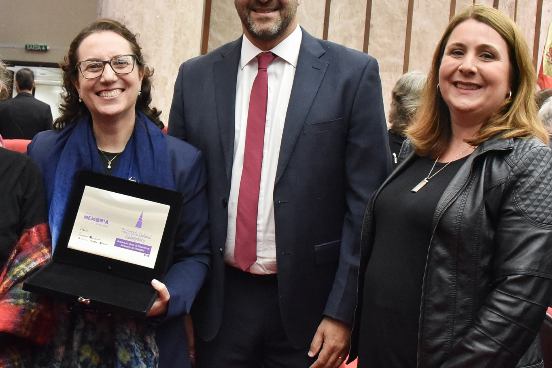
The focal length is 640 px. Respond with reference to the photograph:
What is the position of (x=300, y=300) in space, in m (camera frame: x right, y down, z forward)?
(0.07, 0.33, 1.84)

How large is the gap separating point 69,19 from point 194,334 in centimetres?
864

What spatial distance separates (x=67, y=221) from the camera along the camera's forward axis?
5.35 feet

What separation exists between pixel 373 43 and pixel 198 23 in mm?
2376

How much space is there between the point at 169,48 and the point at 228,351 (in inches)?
140

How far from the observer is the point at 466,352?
1478 mm

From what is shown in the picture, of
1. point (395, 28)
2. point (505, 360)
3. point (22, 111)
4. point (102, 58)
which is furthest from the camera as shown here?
point (395, 28)

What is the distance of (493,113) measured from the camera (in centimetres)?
167

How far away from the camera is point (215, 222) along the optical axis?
1889 mm

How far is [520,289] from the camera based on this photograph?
1.47 meters

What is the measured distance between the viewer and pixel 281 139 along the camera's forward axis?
1.88 metres

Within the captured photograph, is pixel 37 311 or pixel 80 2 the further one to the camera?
pixel 80 2

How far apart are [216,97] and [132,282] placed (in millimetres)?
656

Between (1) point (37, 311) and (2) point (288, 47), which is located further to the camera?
(2) point (288, 47)

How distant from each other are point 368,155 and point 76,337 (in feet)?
3.12

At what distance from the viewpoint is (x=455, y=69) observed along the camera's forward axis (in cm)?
169

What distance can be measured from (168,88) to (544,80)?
366 centimetres

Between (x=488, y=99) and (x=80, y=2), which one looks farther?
(x=80, y=2)

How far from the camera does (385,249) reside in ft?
5.54

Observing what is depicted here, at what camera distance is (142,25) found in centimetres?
491

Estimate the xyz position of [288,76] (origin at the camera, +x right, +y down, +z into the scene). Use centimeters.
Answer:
(4, -33, 195)

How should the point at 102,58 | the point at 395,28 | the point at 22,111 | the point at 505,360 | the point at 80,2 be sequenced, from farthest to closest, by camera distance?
the point at 80,2, the point at 395,28, the point at 22,111, the point at 102,58, the point at 505,360

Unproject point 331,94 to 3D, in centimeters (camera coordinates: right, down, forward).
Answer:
(16, -26, 189)
